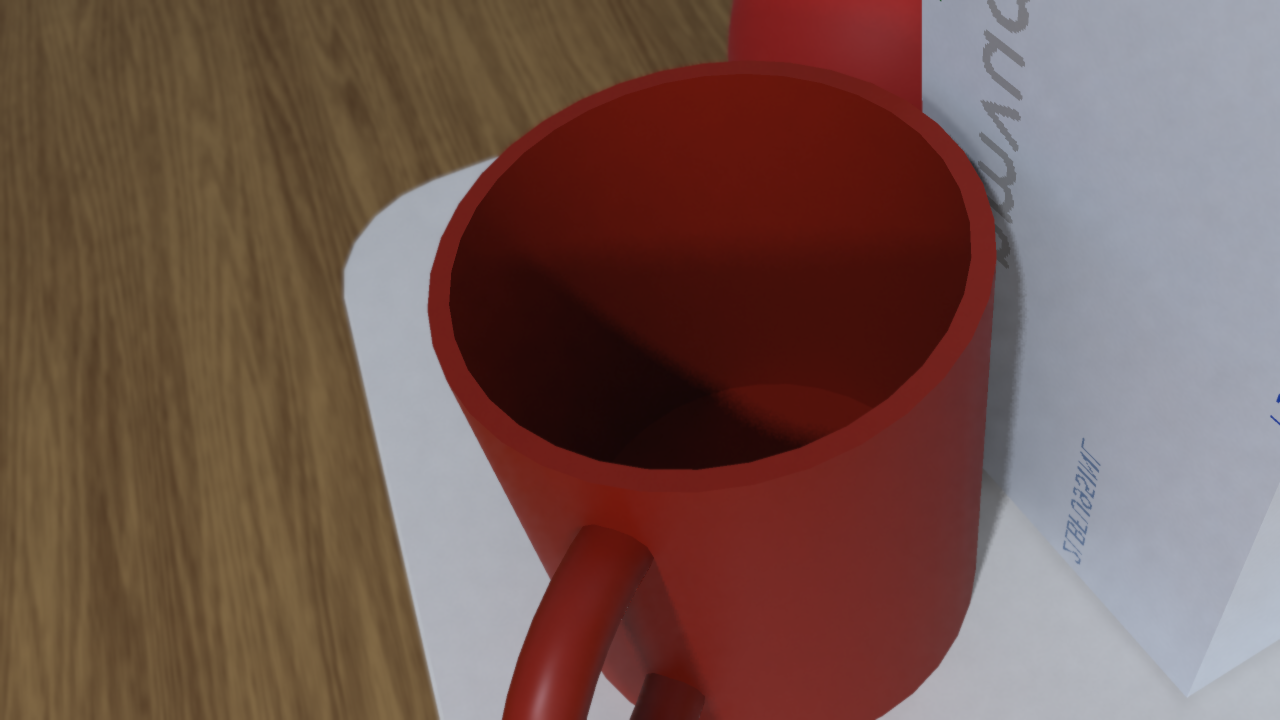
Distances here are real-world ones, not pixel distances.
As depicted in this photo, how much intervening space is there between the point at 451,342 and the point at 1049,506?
0.108m

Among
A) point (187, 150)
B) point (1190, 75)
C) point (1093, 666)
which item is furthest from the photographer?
point (187, 150)

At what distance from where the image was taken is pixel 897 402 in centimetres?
13.9

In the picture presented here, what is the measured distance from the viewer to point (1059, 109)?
14.6cm

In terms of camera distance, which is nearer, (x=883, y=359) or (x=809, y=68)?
(x=809, y=68)

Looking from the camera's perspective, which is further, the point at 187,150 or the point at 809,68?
the point at 187,150

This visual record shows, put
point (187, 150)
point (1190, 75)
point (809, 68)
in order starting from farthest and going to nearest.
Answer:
point (187, 150) → point (809, 68) → point (1190, 75)

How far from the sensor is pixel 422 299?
277 millimetres

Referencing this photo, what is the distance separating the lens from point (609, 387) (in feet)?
0.733

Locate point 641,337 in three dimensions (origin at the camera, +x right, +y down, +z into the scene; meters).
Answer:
(0.000, -0.004, 0.221)

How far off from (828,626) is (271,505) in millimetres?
530

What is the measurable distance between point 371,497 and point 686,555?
51.3 centimetres

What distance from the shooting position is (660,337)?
224mm

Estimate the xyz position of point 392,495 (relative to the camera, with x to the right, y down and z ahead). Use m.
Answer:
(-0.050, 0.027, 0.246)

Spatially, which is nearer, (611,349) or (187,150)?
(611,349)

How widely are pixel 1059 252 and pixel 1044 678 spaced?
77 millimetres

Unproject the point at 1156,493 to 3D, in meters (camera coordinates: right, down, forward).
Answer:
(0.072, 0.019, 0.170)

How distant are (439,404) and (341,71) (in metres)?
0.670

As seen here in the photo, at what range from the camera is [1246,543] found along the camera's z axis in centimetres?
15.5

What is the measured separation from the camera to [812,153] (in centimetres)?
18.7

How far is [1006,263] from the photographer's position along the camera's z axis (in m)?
0.177

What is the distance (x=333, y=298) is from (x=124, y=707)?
258 millimetres

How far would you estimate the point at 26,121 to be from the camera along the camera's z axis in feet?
2.966
